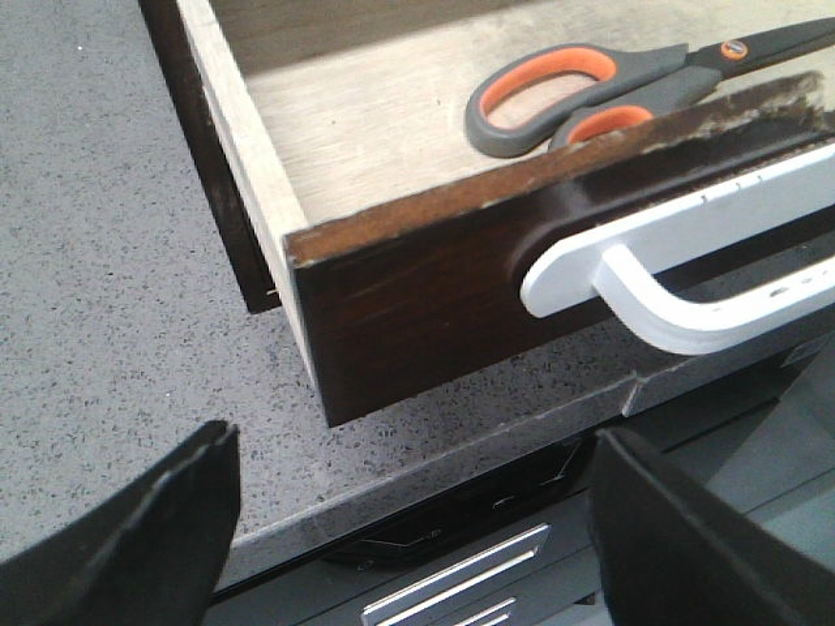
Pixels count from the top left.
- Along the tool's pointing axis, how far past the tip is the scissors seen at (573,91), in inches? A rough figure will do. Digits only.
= 8
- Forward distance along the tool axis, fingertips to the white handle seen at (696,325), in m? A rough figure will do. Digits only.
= 0.04
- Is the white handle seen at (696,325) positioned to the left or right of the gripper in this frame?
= right
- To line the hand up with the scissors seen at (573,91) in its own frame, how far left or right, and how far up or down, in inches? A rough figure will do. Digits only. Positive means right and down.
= (3, -2)
